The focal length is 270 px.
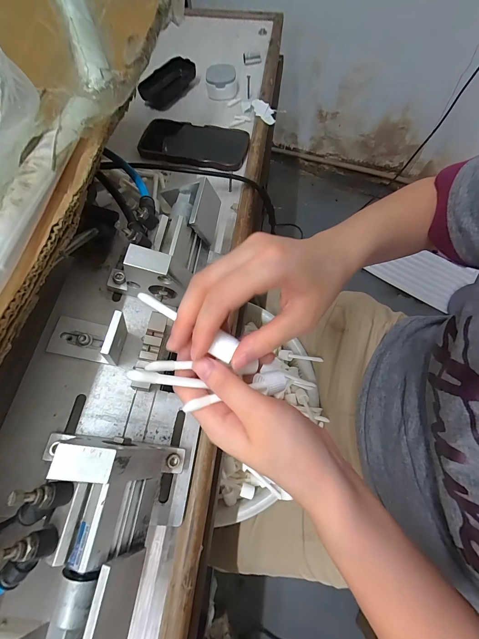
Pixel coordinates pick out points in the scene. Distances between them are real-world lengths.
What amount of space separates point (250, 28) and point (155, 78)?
28.9cm

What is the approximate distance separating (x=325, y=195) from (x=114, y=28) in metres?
1.294

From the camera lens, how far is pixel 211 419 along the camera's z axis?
0.573ft

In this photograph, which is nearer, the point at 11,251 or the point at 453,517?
the point at 11,251

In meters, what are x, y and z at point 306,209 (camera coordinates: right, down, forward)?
(0.326, -0.532, 1.307)

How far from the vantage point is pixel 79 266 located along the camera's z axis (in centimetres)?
27.5

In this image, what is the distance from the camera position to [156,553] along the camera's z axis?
240mm

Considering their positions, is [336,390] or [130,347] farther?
[336,390]

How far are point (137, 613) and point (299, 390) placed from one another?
0.324 metres

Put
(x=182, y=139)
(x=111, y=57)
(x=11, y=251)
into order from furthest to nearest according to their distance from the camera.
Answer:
(x=182, y=139), (x=111, y=57), (x=11, y=251)

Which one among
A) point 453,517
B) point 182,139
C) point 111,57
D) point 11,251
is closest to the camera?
point 11,251

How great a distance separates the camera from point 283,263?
16.1 centimetres

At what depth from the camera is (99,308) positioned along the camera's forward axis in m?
0.268

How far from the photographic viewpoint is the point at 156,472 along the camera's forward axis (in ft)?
0.687

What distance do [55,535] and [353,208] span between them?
1.475 metres

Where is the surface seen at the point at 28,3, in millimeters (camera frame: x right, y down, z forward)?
(-231, -344, 294)

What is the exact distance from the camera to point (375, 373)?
0.363m

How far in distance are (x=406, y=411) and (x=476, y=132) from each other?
133.5cm

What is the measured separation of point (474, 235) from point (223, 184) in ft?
1.001

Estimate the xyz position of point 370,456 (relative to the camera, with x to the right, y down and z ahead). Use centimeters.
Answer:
(16.1, 16.8, 33.0)

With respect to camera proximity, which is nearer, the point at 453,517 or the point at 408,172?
the point at 453,517

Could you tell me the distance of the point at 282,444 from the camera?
0.507 feet

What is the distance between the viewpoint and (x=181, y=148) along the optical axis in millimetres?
419
